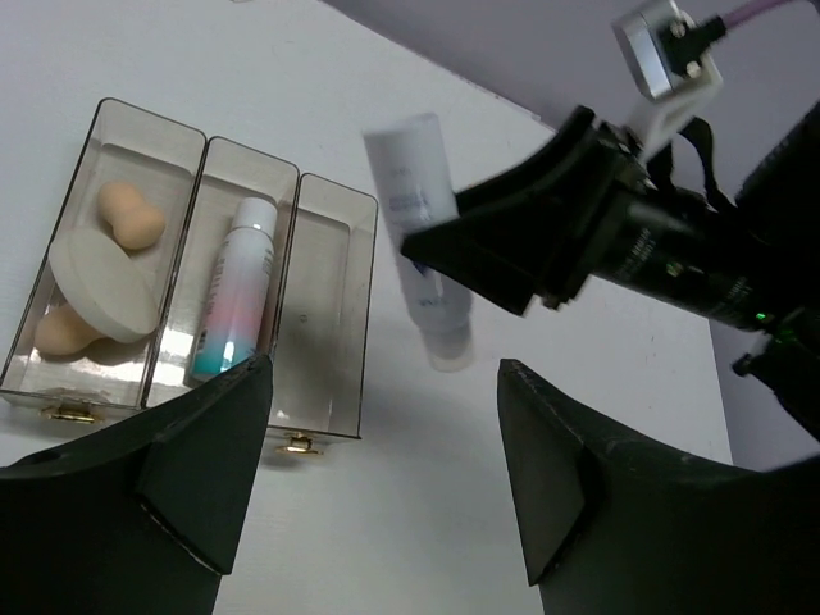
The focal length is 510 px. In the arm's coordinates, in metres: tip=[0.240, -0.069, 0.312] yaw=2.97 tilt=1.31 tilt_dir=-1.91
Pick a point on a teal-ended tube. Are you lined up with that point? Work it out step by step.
Teal-ended tube: pixel (237, 288)
Where the gripper would land, going straight down: (186, 455)
Error right in the image ≈ 0.010 m
Error up in the image ≈ 0.125 m
Image right, in the arm's axes = (cos(yaw), sin(yaw)) = (cos(2.97), sin(2.97)) = (-0.985, 0.171)
Image up, in the arm's axes = (-sin(yaw), cos(yaw)) = (-0.171, -0.985)
Move = error right · image right + error up · image up = 0.010 · (-0.985, 0.171) + 0.125 · (-0.171, -0.985) = (-0.031, -0.121) m
New position = tip + move = (0.240, -0.069) + (-0.031, -0.121) = (0.209, -0.190) m
Length of the move = √((-0.031)² + (-0.121)²) = 0.125 m
Lined up (within 0.02 m)? 0.125 ≥ 0.02, so no
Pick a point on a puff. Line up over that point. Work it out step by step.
Puff: pixel (100, 282)
Where the gripper would land, going straight down: (186, 455)
Error right in the image ≈ -0.083 m
Error up in the image ≈ 0.100 m
Image right, in the arm's axes = (cos(yaw), sin(yaw)) = (cos(2.97), sin(2.97)) = (-0.985, 0.171)
Image up, in the arm's axes = (-sin(yaw), cos(yaw)) = (-0.171, -0.985)
Move = error right · image right + error up · image up = -0.083 · (-0.985, 0.171) + 0.100 · (-0.171, -0.985) = (0.065, -0.113) m
New position = tip + move = (0.240, -0.069) + (0.065, -0.113) = (0.305, -0.182) m
Length of the move = √(0.065² + (-0.113)²) = 0.130 m
Lined up already (within 0.02 m)? 0.130 ≥ 0.02, so no
